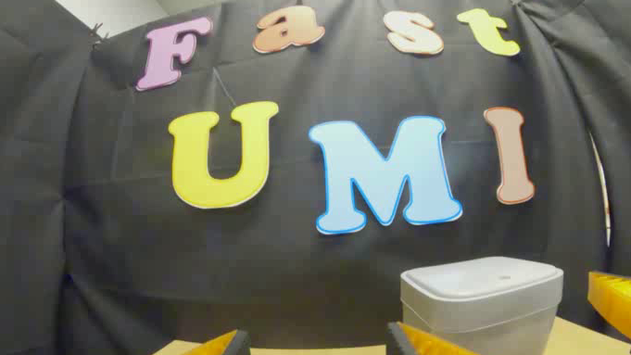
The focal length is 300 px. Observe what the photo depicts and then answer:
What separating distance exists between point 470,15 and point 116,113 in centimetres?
145.7

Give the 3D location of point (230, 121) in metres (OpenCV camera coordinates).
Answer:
(-0.258, -0.196, 0.863)

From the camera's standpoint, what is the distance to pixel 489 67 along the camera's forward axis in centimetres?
88.3

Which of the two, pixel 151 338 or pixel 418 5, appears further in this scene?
pixel 418 5

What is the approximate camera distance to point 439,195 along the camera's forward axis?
2.589 ft

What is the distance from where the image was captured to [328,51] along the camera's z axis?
90.0 cm

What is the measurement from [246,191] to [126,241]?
451 mm

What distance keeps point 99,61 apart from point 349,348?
1.577 metres

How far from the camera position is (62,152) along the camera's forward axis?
0.870m

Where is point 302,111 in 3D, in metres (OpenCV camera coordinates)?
(-0.038, -0.222, 0.857)

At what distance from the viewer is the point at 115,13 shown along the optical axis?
4.094 feet

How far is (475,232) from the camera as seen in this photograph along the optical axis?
2.548ft

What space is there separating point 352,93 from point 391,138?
197 millimetres

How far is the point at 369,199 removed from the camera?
2.574 feet

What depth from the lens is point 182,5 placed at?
1843 mm

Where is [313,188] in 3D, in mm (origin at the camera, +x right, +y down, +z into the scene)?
(-5, 34, 810)

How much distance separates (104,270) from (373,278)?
2.912 feet

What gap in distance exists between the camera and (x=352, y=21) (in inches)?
36.31

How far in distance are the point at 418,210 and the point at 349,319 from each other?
15.70 inches
